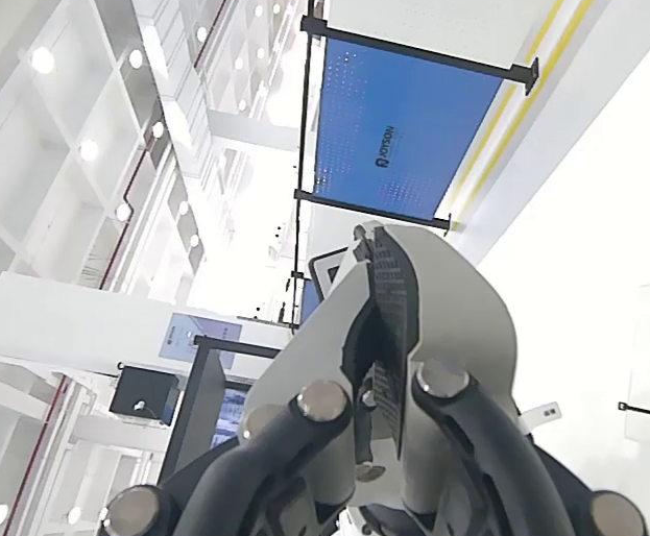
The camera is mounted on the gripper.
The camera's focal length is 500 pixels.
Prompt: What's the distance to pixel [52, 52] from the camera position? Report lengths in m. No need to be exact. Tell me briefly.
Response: Maybe 3.3 meters.

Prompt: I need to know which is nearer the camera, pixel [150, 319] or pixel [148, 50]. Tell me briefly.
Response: It looks like pixel [150, 319] is nearer.

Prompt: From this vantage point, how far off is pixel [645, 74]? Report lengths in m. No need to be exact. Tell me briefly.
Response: Roughly 0.4 meters.

